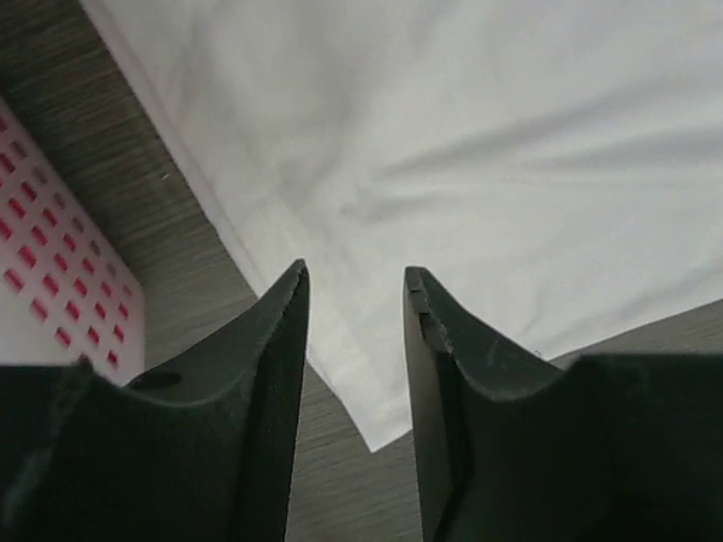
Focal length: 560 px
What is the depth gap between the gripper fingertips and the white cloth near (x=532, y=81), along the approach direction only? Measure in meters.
Approximately 0.079 meters.
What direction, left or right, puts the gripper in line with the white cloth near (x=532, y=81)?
Right, as far as I can tell.
